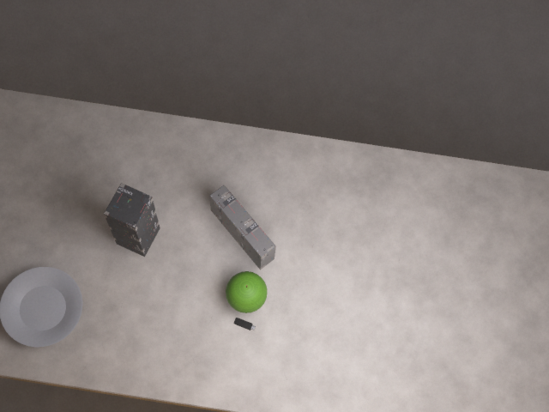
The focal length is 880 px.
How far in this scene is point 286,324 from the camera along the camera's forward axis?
1.764 metres

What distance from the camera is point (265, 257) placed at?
5.710ft

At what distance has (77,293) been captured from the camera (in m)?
1.752

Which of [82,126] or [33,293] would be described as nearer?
[33,293]

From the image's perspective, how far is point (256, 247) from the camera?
1725 mm

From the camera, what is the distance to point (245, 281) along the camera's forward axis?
5.621 feet

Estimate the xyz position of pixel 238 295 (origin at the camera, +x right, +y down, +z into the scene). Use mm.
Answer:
(-69, 174, 1707)

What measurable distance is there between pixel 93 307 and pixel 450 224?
29.76 inches

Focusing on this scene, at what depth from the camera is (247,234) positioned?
5.688ft

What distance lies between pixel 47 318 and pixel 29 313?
0.037 meters

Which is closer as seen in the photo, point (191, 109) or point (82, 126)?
point (82, 126)

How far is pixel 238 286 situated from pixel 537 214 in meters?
0.663

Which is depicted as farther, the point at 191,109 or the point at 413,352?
the point at 191,109

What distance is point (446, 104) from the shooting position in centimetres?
264.4

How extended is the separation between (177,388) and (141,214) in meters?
0.352

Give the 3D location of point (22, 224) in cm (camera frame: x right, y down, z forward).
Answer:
(-51.9, 3.8, 181.6)

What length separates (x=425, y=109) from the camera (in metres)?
2.636
